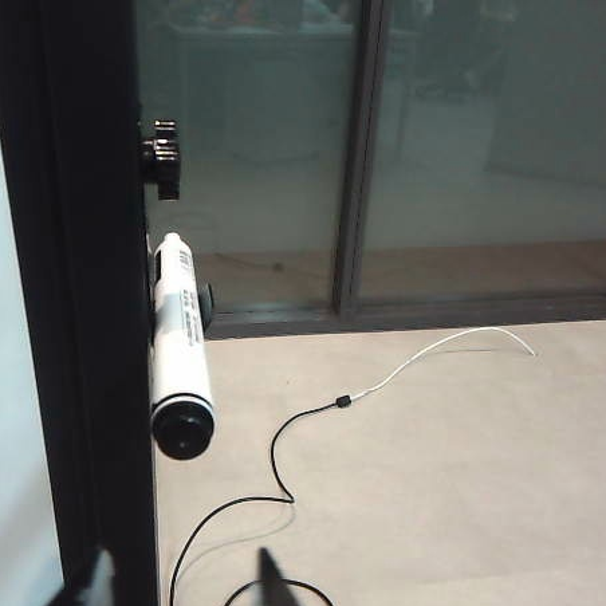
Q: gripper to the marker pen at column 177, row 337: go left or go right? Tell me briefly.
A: Left, I think.
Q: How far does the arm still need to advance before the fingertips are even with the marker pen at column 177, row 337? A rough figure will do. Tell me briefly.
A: 84 millimetres more.
